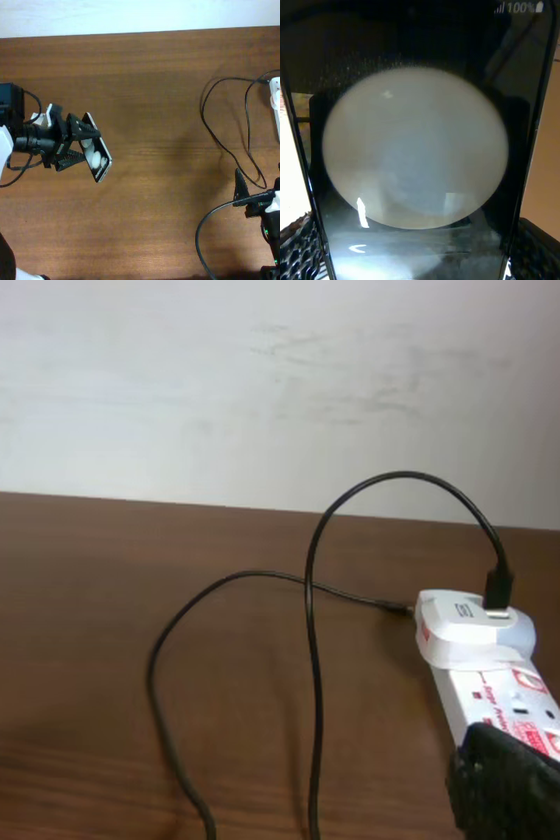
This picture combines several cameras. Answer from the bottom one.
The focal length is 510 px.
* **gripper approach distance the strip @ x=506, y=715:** 6.5 inches
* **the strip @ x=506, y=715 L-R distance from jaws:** 6.7 inches right
